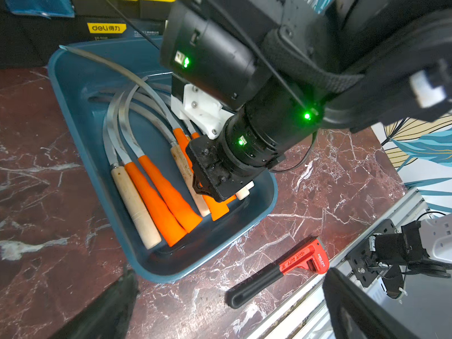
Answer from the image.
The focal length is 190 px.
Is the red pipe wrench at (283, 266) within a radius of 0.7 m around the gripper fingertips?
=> yes
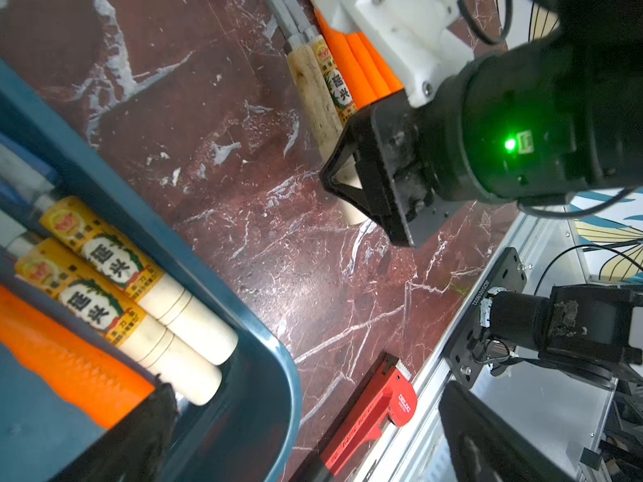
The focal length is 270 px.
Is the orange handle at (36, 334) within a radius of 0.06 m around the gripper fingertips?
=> no
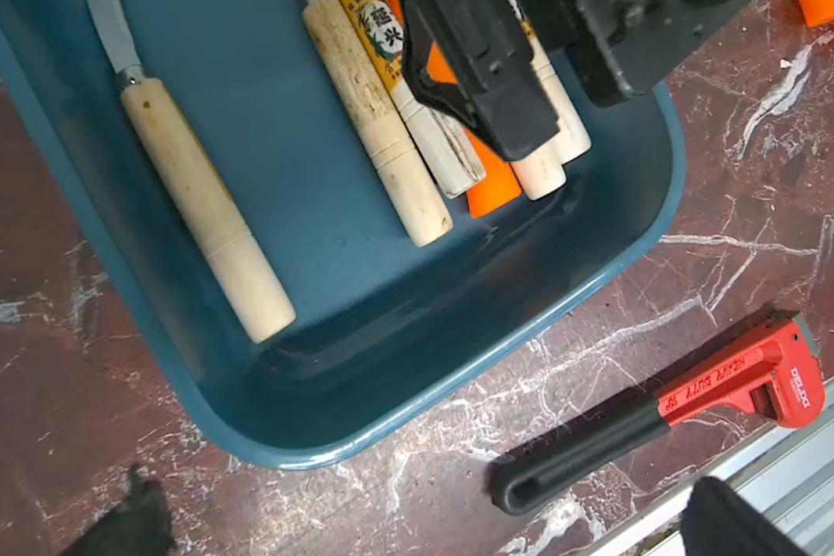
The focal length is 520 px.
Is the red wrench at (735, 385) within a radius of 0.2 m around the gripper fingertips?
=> no
